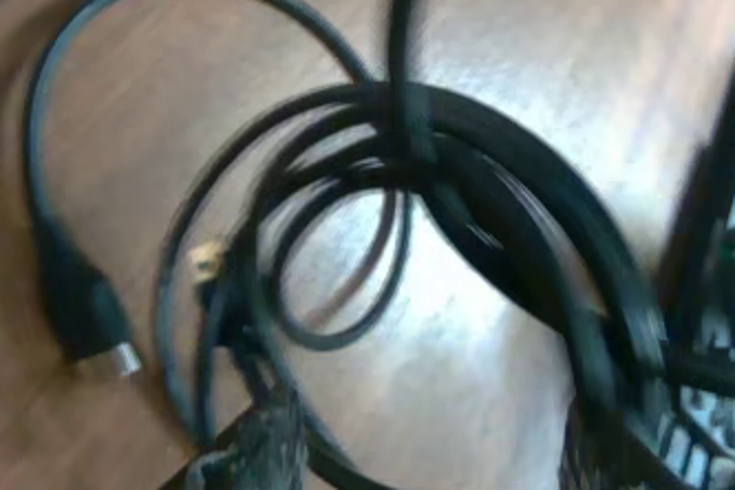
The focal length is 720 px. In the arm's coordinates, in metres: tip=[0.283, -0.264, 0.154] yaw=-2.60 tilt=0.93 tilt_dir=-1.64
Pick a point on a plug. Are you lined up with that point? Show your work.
Plug: at (84, 312)
Going straight down, the gripper lands at: (116, 385)
Gap right in the picture ~ -0.014 m
Gap up in the picture ~ 0.021 m
Picture right, in the arm's axes = (cos(yaw), sin(yaw)) = (cos(-2.60), sin(-2.60)) = (-0.857, -0.516)
Picture up, in the arm's axes = (-sin(yaw), cos(yaw)) = (0.516, -0.857)
Move = gap right * picture right + gap up * picture up = -0.014 * (-0.857, -0.516) + 0.021 * (0.516, -0.857) = (0.023, -0.011) m
Goal = tip + move = (0.283, -0.264) + (0.023, -0.011) = (0.306, -0.275) m
Distance to move = sqrt(0.023**2 + (-0.011)**2) = 0.025 m
Lined up (within 0.02 m)? 0.025 >= 0.02, so no
